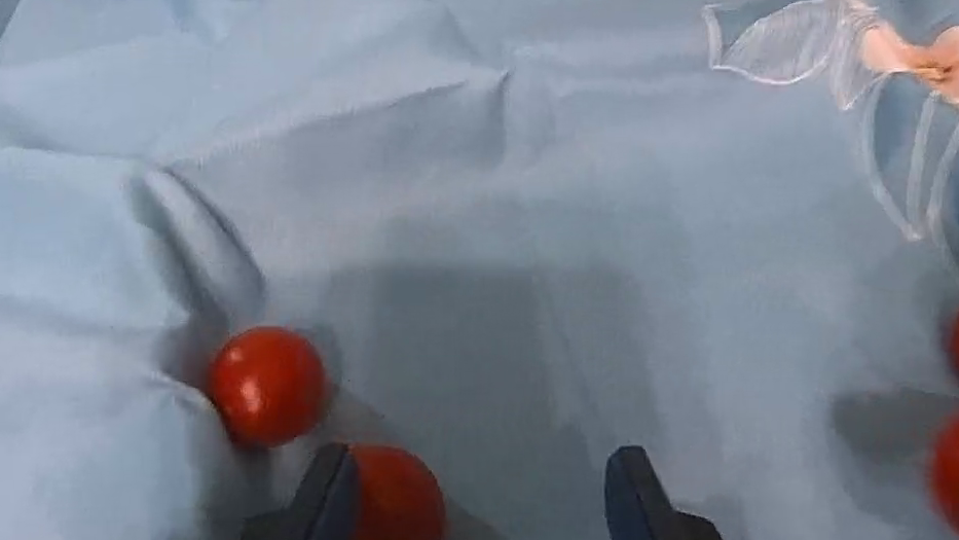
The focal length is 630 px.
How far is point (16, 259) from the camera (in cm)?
14.9
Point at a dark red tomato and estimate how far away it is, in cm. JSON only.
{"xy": [265, 380], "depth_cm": 13.6}
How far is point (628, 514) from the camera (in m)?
0.100
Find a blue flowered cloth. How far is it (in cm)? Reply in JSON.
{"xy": [596, 134], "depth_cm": 20.0}
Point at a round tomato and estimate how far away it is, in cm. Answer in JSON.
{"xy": [402, 505], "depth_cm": 12.5}
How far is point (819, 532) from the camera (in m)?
0.141
